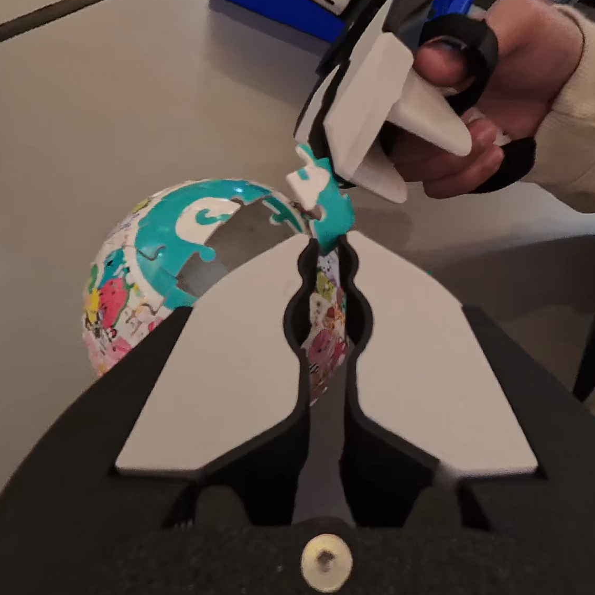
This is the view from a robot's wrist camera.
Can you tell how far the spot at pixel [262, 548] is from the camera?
0.053 metres
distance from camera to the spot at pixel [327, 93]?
0.179 metres
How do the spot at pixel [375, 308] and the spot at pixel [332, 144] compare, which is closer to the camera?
the spot at pixel [375, 308]
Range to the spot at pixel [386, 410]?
0.072 metres
